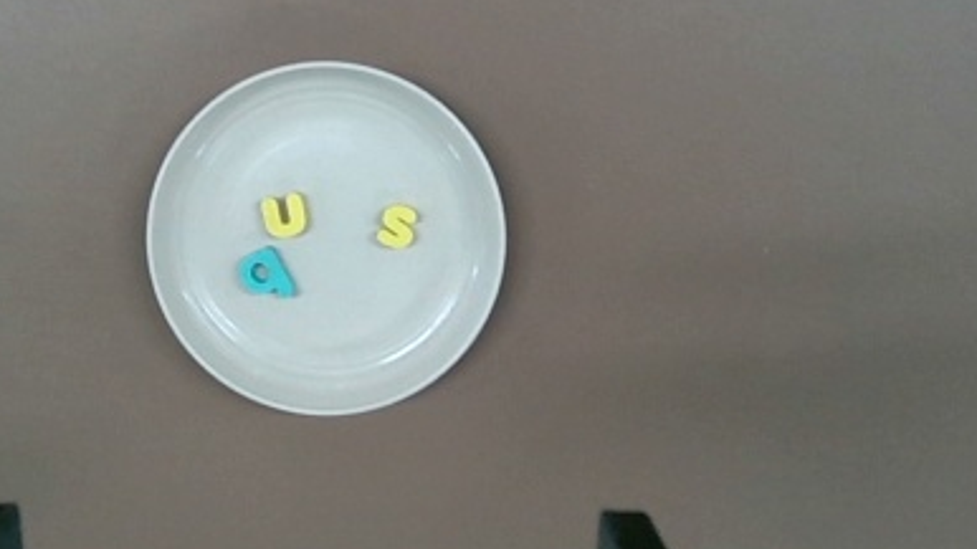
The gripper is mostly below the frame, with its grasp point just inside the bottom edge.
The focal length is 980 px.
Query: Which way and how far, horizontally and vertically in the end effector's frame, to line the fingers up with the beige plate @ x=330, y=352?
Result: left 16 millimetres and down 89 millimetres
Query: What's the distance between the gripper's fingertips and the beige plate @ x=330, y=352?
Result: 407 millimetres
